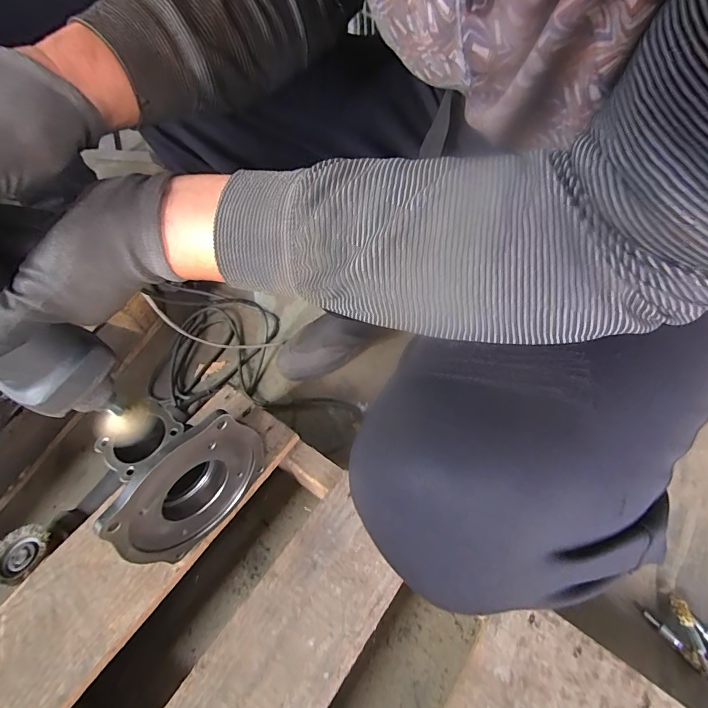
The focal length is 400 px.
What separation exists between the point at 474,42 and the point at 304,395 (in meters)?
0.571

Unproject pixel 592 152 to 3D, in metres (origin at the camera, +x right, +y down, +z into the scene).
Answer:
(0.106, -0.089, 0.174)

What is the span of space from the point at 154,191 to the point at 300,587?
1.289 ft

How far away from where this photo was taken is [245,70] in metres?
0.300

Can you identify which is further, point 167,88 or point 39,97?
point 167,88

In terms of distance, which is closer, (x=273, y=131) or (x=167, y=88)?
(x=167, y=88)

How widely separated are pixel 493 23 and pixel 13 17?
97.9 centimetres

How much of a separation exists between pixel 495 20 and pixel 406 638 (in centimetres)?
57.4

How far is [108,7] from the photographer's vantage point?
248 mm

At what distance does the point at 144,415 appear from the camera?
0.411m

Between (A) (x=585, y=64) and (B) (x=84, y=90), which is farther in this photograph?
(B) (x=84, y=90)

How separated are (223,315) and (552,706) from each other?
2.470ft

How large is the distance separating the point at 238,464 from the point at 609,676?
0.411 metres

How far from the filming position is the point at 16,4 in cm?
74.3

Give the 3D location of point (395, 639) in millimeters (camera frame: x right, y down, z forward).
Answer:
(50, 341, 481)

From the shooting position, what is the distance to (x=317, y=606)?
0.416 meters

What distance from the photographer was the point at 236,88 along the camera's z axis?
1.003 ft

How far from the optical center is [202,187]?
0.768 feet

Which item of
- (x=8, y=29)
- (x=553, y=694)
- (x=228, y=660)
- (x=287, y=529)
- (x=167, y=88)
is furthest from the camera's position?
(x=8, y=29)

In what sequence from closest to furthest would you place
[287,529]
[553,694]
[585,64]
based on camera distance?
[585,64]
[553,694]
[287,529]

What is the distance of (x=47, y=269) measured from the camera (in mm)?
230

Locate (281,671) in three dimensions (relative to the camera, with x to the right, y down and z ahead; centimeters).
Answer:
(-6.7, 30.0, 38.6)

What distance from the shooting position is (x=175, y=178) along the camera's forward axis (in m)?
0.238
